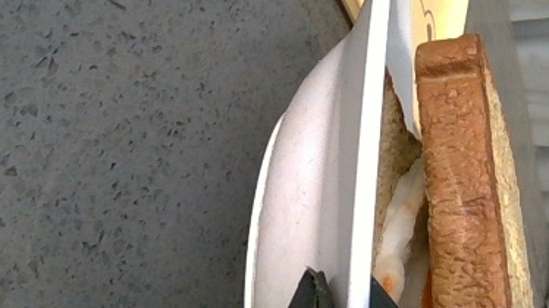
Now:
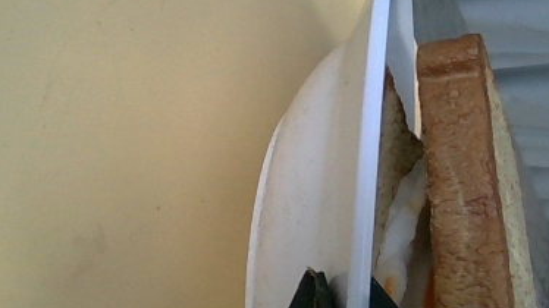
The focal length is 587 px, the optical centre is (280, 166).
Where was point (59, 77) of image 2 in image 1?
out of view
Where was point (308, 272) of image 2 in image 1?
on the gripper
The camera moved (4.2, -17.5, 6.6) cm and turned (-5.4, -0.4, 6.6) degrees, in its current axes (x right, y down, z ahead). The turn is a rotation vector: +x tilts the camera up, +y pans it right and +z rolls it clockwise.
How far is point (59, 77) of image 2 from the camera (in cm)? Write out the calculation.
Same point in image 1: out of view, so can't triangulate
Depth by eye ≈ 14.4 cm
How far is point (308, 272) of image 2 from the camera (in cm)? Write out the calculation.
Same point in image 1: it moves with the camera, so can't triangulate
Depth by eye ≈ 9.9 cm
